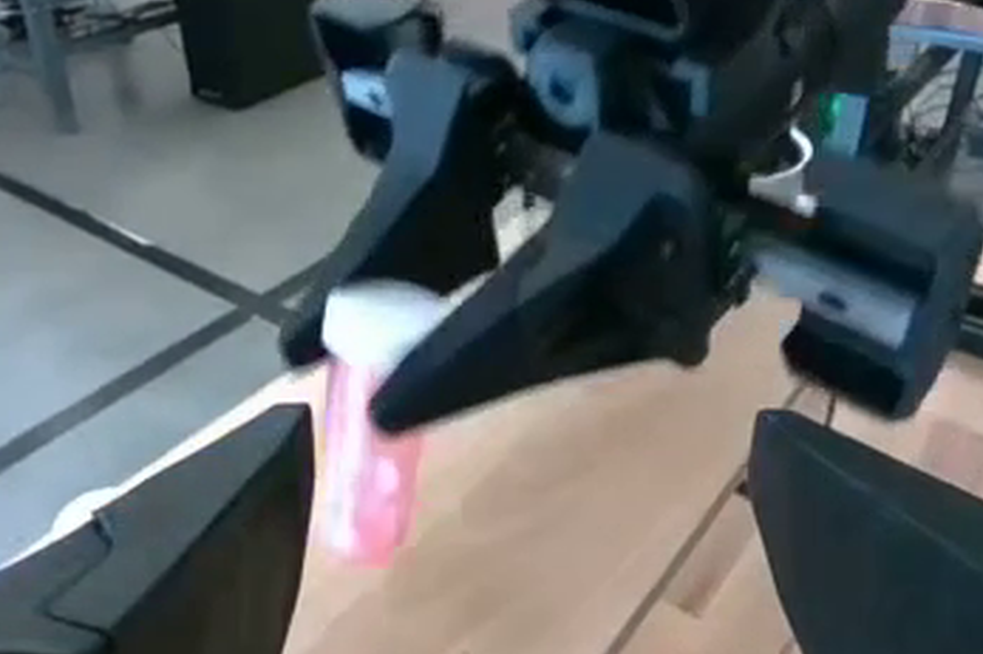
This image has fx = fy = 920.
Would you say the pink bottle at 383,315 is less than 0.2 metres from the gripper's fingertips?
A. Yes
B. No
A.
